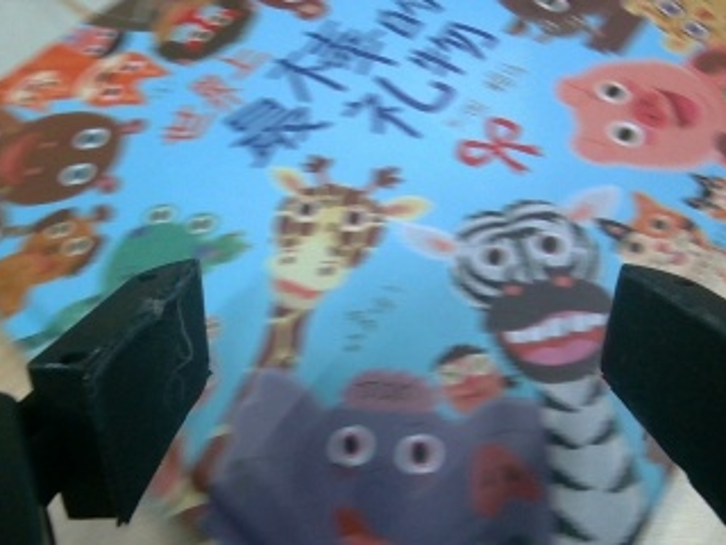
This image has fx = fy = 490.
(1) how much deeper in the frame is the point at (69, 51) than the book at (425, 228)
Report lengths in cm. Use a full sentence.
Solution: Along the optical axis, the point at (69, 51) is offset behind the book at (425, 228) by 5.4 centimetres.
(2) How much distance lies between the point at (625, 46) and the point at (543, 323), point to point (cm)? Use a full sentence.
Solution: A string stretched from the point at (625, 46) to the point at (543, 323) would measure 14.7 centimetres.
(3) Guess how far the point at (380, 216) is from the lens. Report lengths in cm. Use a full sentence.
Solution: From the viewpoint of this photo, the point at (380, 216) is 16.1 centimetres away.
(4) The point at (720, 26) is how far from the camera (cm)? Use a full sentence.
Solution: The picture puts the point at (720, 26) at a depth of 22.2 centimetres.
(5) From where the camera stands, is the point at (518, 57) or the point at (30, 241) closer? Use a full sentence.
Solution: Of the point at (518, 57) and the point at (30, 241), the shallower in depth is the point at (30, 241).
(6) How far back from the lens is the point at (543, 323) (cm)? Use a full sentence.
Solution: Looking through the camera, the point at (543, 323) is about 14.4 centimetres away.
